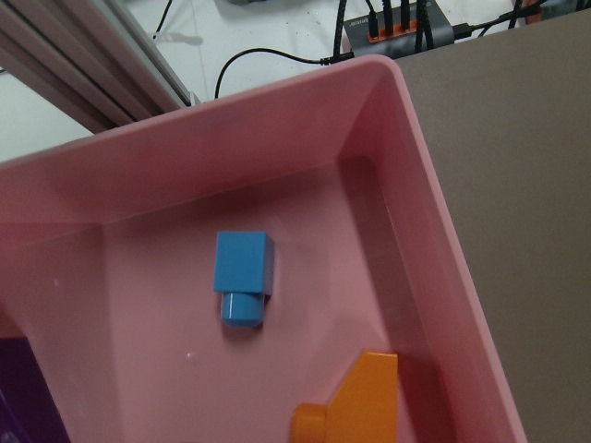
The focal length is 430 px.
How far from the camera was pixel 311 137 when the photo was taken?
0.874ft

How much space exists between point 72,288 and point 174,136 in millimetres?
157

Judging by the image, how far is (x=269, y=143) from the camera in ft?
0.855

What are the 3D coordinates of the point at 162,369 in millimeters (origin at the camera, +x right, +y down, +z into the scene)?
(-90, 100, 286)

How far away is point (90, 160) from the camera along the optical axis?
23.5 cm

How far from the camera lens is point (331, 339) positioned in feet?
0.907

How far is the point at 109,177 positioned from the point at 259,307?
121 mm

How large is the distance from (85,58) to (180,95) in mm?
79

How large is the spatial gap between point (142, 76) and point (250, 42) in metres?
0.261

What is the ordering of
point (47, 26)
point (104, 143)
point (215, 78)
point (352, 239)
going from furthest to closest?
point (215, 78) > point (352, 239) > point (104, 143) > point (47, 26)

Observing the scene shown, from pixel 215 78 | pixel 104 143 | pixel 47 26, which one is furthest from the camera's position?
pixel 215 78

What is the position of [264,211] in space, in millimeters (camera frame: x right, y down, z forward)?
(-23, -6, 303)

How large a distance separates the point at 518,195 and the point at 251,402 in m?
0.221

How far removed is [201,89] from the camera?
46.1 centimetres

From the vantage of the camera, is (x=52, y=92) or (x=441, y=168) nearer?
(x=52, y=92)

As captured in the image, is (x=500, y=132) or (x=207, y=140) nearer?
(x=207, y=140)

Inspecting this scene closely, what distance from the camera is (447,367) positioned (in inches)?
9.54

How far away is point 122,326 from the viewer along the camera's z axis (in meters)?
0.297

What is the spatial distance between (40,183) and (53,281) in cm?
9.8

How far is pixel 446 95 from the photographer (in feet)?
1.002

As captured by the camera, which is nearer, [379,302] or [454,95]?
[379,302]

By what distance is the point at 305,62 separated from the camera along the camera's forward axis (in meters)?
0.428

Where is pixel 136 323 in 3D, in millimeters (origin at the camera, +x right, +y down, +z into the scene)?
(-111, 72, 296)
